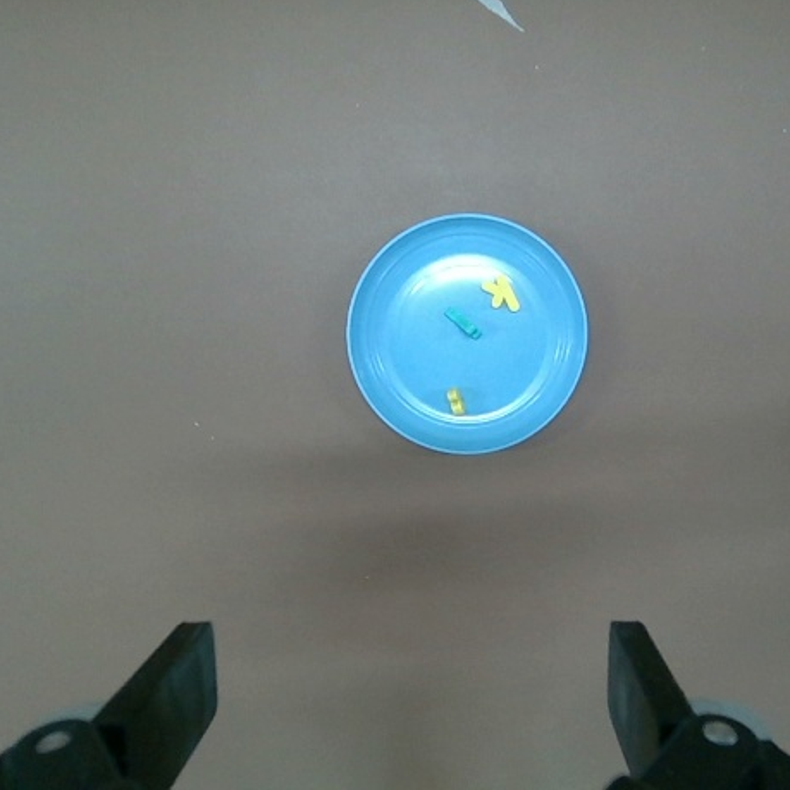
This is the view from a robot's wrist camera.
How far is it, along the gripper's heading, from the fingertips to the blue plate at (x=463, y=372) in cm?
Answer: 40.9 cm
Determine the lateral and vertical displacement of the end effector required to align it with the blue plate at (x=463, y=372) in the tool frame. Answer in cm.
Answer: Right by 1.6 cm, then up by 3.7 cm
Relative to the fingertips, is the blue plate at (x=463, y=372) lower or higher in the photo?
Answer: Higher
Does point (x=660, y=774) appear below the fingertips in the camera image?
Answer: Yes
